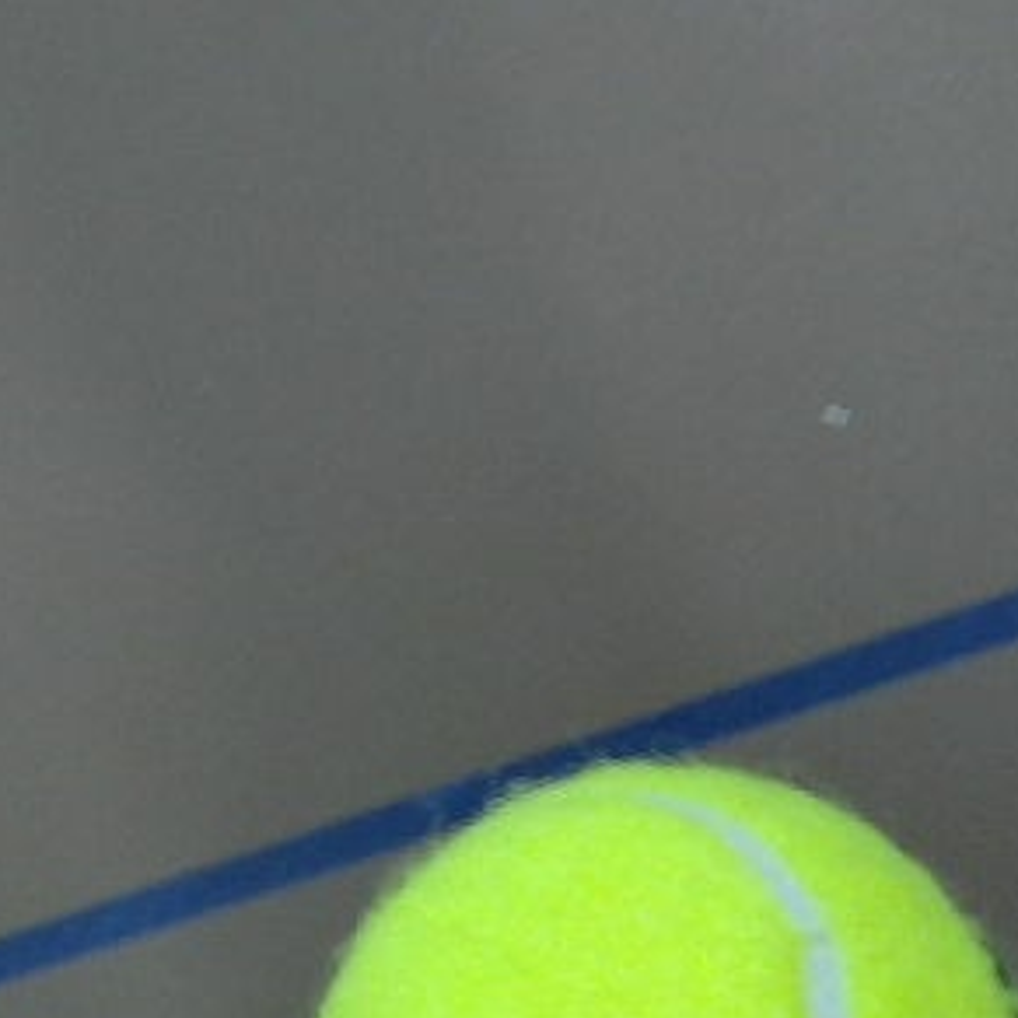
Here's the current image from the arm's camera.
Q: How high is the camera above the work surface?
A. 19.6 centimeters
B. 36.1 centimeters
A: B. 36.1 centimeters
